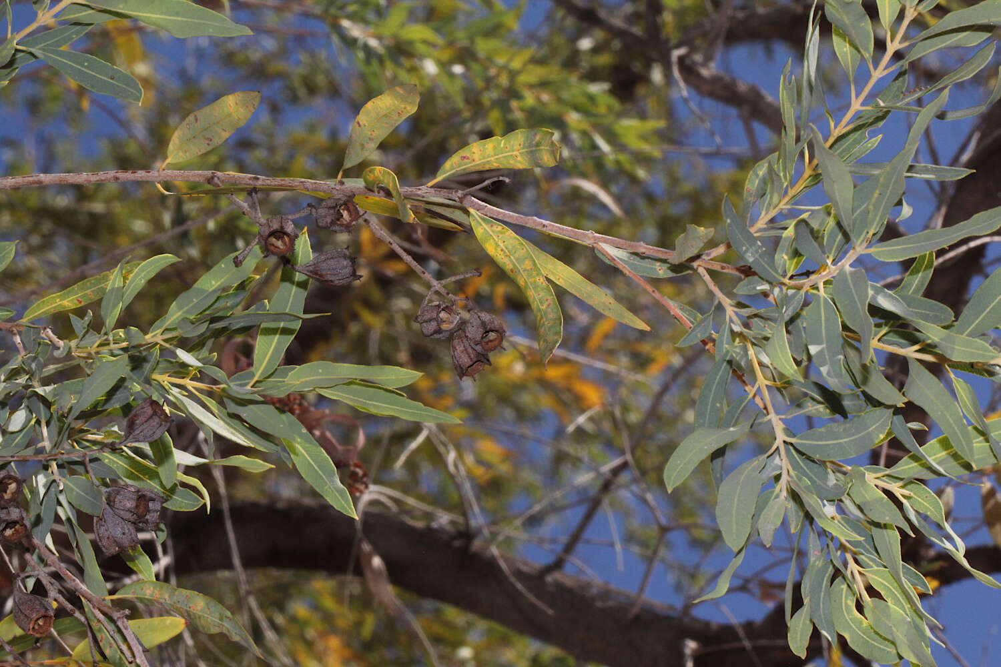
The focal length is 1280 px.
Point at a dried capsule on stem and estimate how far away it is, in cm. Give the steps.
Pixel: (331, 267)
Endpoints: (292, 267), (354, 268)
Size in the image = sqrt((354 - 292)^2 + (268 - 267)^2) = 62 px
Physical size ≈ 2.2 cm
Distance from the camera = focal length * physical size / size in the image = 1280 * 2.2 / 62 = 45.4 cm
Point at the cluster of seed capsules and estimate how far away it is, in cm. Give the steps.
Pixel: (462, 335)
Endpoints: (420, 308), (492, 351)
Size in the image = sqrt((492 - 420)^2 + (351 - 308)^2) = 84 px
Physical size ≈ 3.0 cm
Distance from the camera = focal length * physical size / size in the image = 1280 * 3.0 / 84 = 45.7 cm
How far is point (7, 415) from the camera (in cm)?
47.0
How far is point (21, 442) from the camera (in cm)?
47.3
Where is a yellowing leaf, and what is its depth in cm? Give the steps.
Pixel: (524, 278)
Endpoints: (476, 212), (560, 340)
Size in the image = sqrt((560 - 476)^2 + (340 - 212)^2) = 153 px
Physical size ≈ 5.6 cm
Distance from the camera = focal length * physical size / size in the image = 1280 * 5.6 / 153 = 46.8 cm
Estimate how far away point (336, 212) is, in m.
0.454
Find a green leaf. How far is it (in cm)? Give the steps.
Pixel: (282, 303)
Endpoints: (258, 379), (306, 229)
Size in the image = sqrt((306 - 258)^2 + (379 - 229)^2) = 157 px
Physical size ≈ 5.8 cm
Distance from the camera = focal length * physical size / size in the image = 1280 * 5.8 / 157 = 47.3 cm
